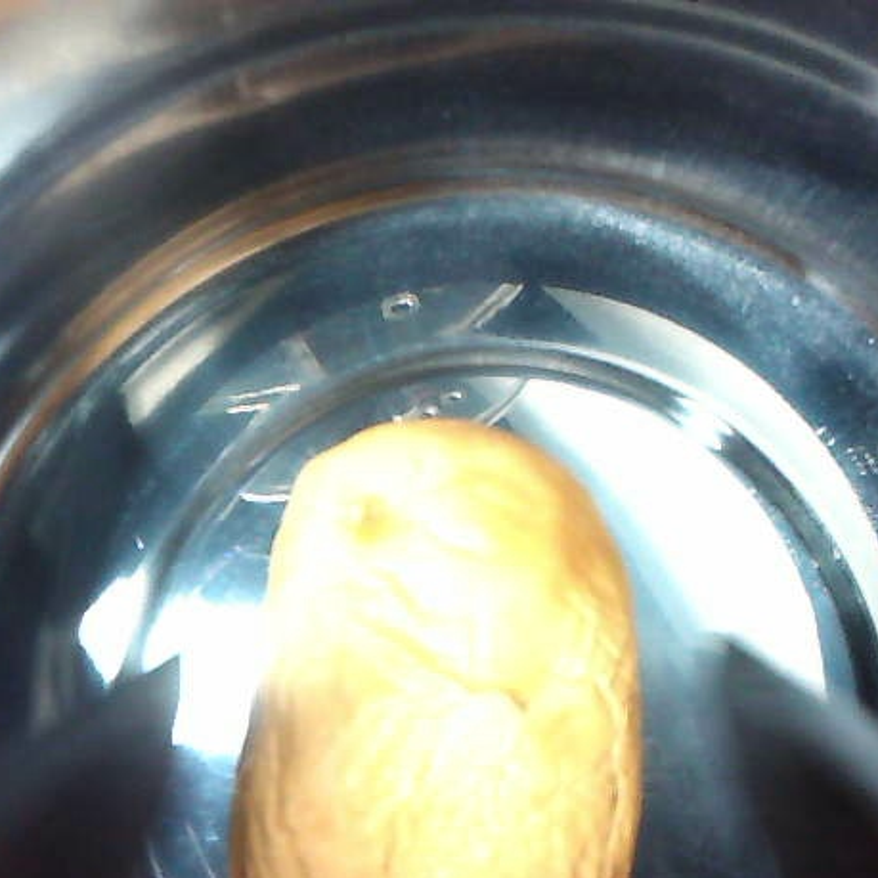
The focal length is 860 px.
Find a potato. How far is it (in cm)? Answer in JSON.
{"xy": [444, 754], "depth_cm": 8.9}
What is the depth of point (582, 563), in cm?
10.1
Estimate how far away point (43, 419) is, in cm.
13.5
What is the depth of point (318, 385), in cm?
15.5
